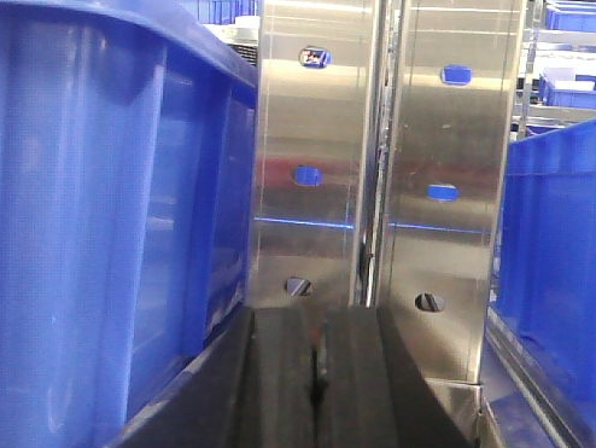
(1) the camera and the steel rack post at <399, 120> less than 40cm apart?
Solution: yep
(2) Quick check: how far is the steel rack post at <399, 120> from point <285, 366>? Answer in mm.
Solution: Roughly 178mm in a straight line.
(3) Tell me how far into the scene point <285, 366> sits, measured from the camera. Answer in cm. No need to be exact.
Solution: The camera is 9cm from point <285, 366>.
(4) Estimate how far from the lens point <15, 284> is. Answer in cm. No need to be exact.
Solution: 19cm.
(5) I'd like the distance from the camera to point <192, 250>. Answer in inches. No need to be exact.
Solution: About 12in from the camera.
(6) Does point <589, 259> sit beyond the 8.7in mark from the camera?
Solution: yep
